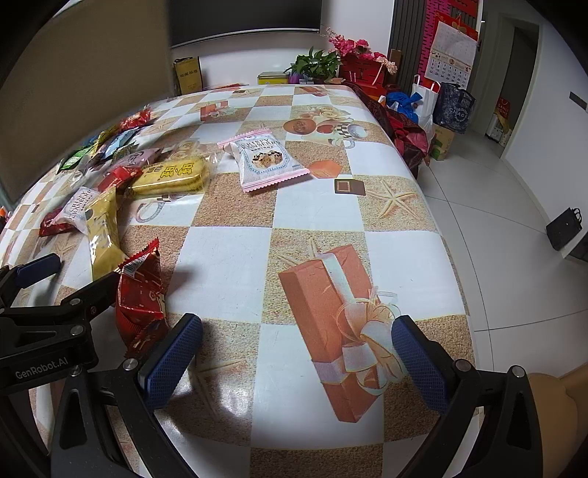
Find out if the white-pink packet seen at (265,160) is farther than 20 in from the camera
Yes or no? no
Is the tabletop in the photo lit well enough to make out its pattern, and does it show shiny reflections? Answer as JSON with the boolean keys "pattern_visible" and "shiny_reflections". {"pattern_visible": true, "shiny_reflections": true}
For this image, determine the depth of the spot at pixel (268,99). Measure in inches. Maybe 13.0 in.
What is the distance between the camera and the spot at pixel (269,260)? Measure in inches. The spot at pixel (269,260) sits about 5.3 in away.
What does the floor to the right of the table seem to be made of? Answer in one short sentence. It seems to be made of smooth, pale tiles.
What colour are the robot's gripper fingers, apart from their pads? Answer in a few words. Black
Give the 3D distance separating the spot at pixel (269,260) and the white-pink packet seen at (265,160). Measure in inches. Roughly 3.5 in.
